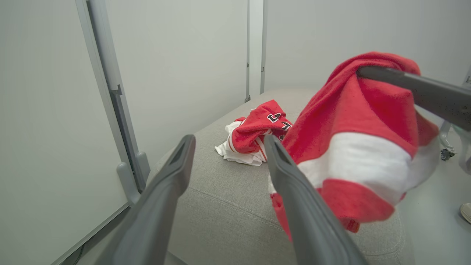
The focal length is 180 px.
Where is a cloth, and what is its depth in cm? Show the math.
Position in the image: (243, 149)
Endpoints: (223, 158), (286, 118)
Apparent size = √((286 − 223)² + (158 − 118)²) = 75 px
Real size ≈ 16.3 cm
Depth = focal length × real size ÷ apparent size = 180 × 16.3 ÷ 75 = 39.1 cm
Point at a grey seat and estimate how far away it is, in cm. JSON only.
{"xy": [228, 232], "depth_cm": 32.1}
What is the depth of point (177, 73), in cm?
79.4
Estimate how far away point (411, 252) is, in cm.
25.3
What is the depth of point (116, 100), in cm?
57.7
